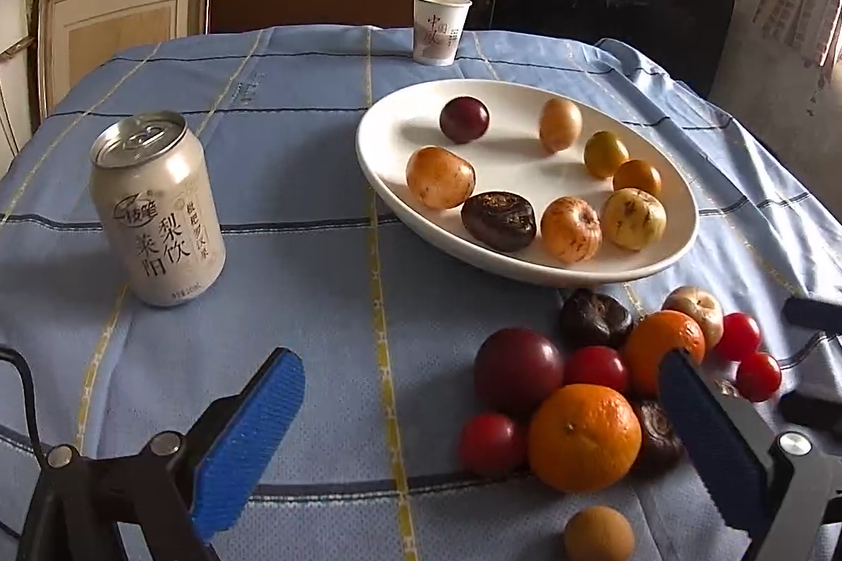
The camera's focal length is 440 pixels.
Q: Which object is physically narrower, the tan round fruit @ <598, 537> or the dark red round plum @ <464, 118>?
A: The tan round fruit.
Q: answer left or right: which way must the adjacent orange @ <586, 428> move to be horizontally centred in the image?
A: Left.
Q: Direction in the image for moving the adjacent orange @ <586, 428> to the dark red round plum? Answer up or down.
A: Up.
